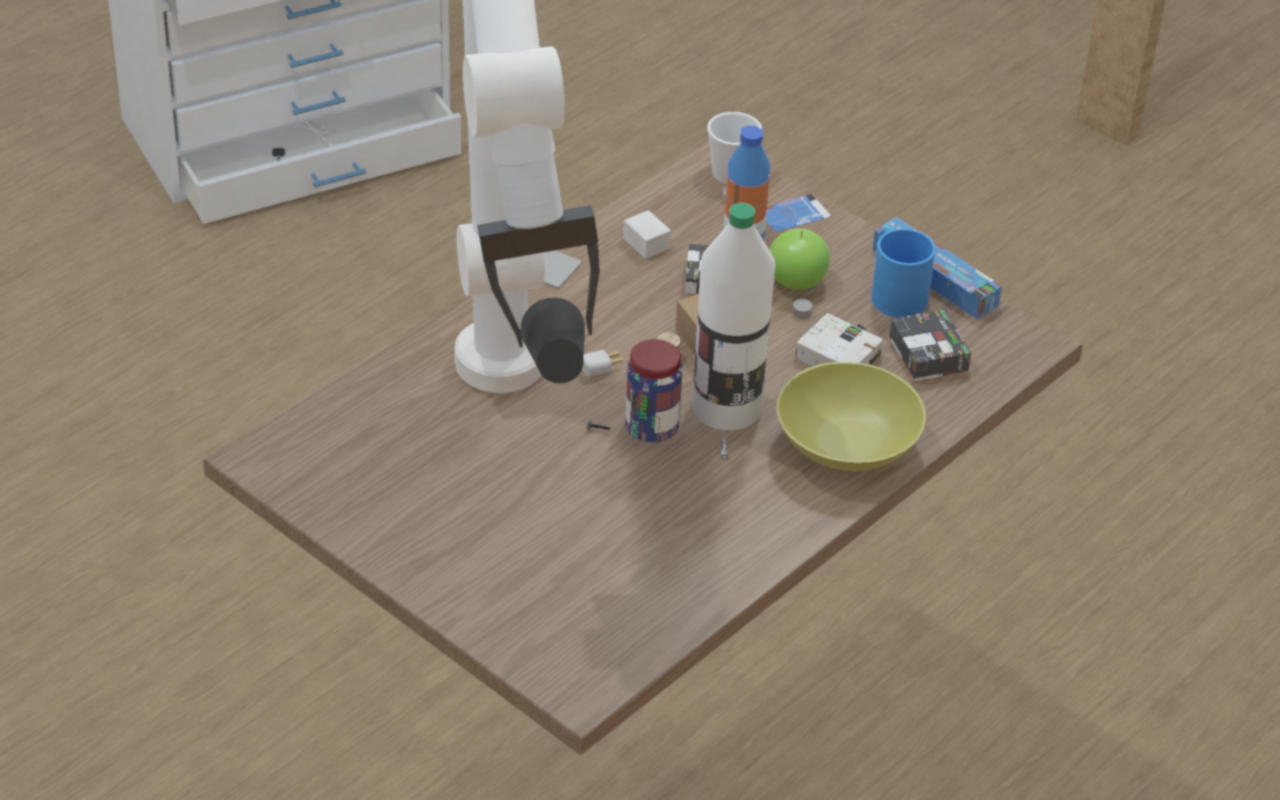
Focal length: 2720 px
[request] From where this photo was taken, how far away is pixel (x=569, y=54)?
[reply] It's roughly 559 cm from the lens.
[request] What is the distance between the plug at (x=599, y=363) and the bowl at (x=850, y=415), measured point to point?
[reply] Straight line: 32 cm.
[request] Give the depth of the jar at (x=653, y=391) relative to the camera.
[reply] The jar at (x=653, y=391) sits about 329 cm away.
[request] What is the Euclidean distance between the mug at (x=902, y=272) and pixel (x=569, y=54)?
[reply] About 222 cm apart.
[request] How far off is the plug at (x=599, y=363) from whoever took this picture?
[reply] The plug at (x=599, y=363) sits about 343 cm away.
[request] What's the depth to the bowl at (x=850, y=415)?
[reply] Somewhere near 340 cm.
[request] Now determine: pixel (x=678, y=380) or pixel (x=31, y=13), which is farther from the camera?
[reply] Pixel (x=31, y=13) is more distant.
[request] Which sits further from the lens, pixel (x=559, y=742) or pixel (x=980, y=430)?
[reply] Pixel (x=559, y=742), I'd say.
